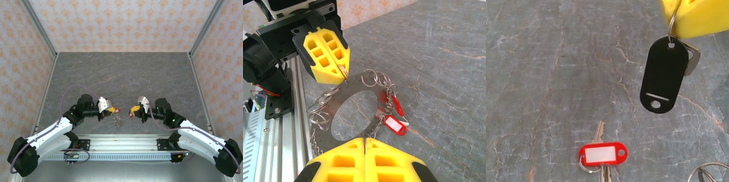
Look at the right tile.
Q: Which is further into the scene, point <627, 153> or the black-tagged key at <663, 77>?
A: point <627, 153>
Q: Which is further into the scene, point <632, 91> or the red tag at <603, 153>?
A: point <632, 91>
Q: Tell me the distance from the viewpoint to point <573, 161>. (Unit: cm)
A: 25.7 centimetres
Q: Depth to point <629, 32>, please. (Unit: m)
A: 0.426 metres
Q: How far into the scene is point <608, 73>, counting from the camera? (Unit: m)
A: 0.353 metres
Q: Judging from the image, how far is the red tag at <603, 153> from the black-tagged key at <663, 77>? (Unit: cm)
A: 12.7 centimetres
